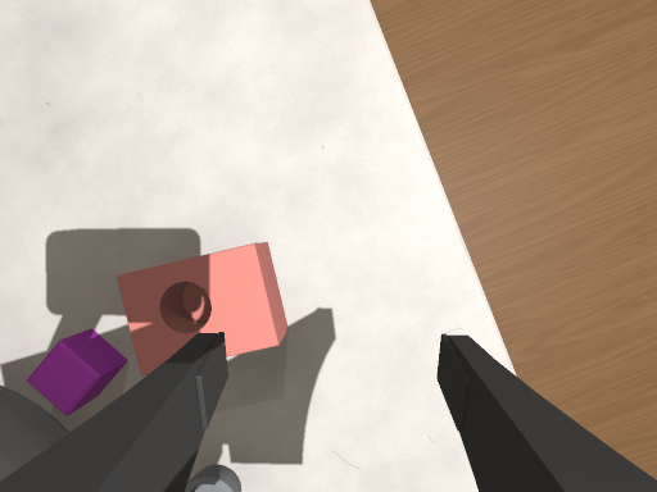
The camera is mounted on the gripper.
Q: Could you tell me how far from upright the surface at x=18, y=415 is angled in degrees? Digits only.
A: 15
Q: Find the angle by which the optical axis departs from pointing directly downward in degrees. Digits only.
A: 2
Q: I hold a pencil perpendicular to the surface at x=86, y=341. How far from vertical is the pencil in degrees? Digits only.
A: 90
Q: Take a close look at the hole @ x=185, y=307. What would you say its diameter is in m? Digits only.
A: 0.023
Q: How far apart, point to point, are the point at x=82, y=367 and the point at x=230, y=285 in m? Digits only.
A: 0.080
